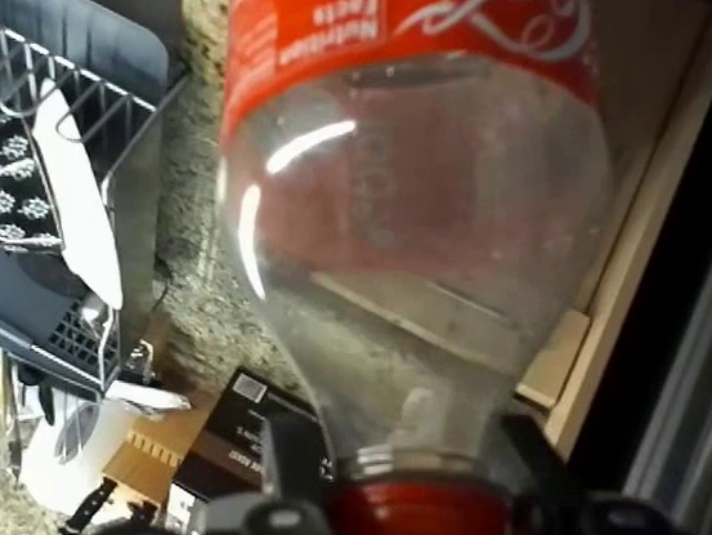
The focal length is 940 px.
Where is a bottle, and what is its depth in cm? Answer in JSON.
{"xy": [415, 141], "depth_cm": 14.8}
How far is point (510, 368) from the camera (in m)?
0.16
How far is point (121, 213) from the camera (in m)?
0.81
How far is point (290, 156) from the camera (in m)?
0.15
